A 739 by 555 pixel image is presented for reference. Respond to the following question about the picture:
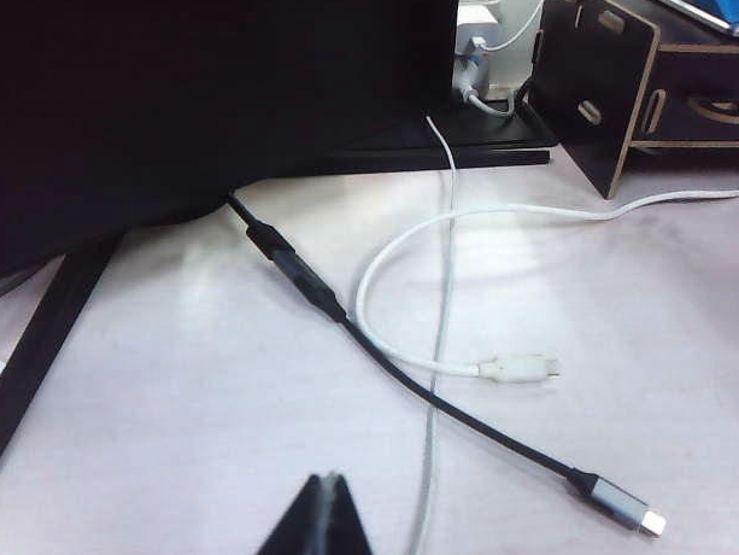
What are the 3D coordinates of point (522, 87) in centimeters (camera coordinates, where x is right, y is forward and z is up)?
(15.4, 54.6, 19.1)

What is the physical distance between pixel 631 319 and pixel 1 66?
32.0cm

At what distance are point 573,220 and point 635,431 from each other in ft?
0.583

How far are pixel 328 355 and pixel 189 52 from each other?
0.539 feet

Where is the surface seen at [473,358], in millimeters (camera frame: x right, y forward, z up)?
(53, 280, -42)

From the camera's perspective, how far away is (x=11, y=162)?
0.243m

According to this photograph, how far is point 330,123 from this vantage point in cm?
36.0

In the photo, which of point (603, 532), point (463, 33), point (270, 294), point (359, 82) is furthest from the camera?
point (463, 33)

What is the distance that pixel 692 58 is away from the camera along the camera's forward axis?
340 millimetres

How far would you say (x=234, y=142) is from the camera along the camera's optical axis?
0.318 meters

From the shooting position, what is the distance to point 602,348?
0.284 m

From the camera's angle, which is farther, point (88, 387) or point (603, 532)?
point (88, 387)

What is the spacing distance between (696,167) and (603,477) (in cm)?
32.3

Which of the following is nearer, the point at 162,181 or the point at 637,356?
the point at 637,356

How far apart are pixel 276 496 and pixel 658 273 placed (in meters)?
0.258

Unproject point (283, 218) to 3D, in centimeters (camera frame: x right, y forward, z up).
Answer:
(-6.0, 38.6, 4.1)

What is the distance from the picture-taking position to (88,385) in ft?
0.884

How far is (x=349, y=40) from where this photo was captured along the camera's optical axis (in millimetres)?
332

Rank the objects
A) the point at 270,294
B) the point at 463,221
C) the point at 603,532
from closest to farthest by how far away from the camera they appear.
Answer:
the point at 603,532 → the point at 270,294 → the point at 463,221

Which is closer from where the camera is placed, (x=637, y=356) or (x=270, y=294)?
(x=637, y=356)

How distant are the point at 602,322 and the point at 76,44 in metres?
0.287

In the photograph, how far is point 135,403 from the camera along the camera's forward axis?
26.0cm

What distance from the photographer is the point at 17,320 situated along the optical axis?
30.1 cm
